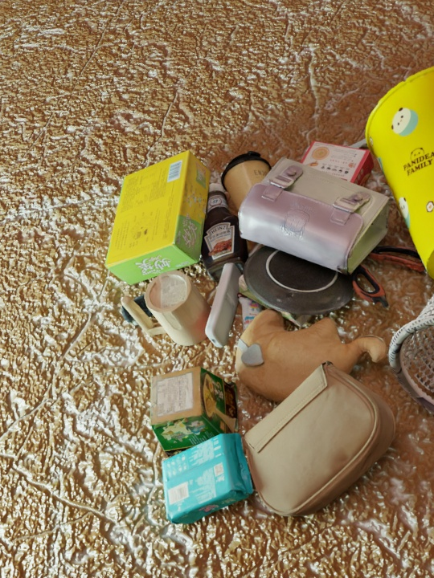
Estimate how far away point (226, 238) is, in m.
1.263
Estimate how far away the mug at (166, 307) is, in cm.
118.3
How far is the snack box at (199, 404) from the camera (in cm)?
107.5
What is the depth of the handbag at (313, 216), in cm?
114.7
